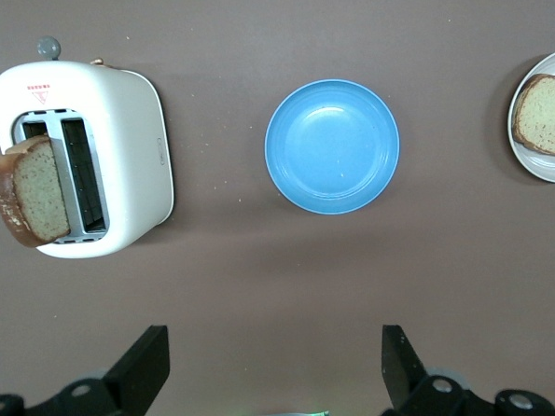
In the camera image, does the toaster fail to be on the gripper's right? yes
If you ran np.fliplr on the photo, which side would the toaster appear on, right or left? right
